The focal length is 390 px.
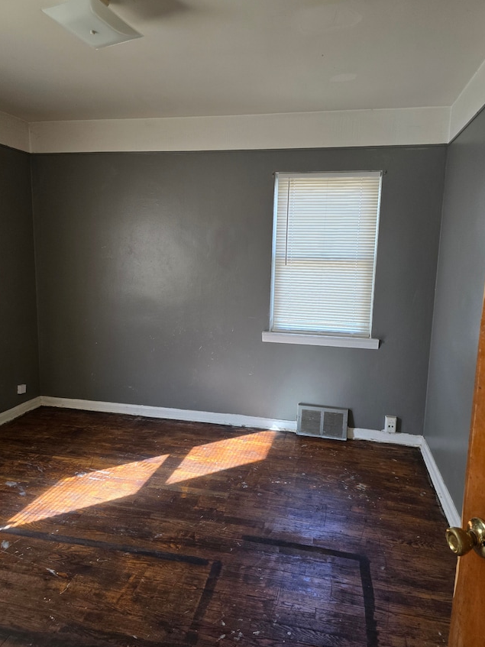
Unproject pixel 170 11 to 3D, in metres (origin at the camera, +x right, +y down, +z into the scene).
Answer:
(-0.33, -1.43, 1.78)

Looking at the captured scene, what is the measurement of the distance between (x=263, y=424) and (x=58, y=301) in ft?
7.38

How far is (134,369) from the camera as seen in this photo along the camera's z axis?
12.0ft

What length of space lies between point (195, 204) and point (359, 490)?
255 centimetres

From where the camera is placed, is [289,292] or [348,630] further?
[289,292]

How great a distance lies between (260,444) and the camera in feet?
10.4

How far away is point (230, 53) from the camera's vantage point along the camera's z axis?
7.00ft

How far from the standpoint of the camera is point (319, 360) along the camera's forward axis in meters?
3.31

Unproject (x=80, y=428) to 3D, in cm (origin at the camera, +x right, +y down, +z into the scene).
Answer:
(-142, 92, 340)

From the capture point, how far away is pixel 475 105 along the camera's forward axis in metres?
2.29

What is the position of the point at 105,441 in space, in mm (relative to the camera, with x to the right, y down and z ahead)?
(-1123, 966, 3188)

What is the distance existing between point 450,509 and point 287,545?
98cm

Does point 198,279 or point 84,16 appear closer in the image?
point 84,16

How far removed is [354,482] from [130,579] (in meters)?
1.55

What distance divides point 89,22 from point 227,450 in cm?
276

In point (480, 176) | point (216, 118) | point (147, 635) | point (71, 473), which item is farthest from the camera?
point (216, 118)

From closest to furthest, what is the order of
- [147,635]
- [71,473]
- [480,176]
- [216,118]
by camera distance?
[147,635] < [480,176] < [71,473] < [216,118]

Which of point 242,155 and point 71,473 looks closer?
point 71,473

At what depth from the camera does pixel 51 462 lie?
9.28 ft

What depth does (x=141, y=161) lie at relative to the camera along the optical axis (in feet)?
11.1

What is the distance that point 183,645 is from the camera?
59.4 inches

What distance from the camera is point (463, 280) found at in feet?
7.67

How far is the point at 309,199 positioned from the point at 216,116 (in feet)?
3.35
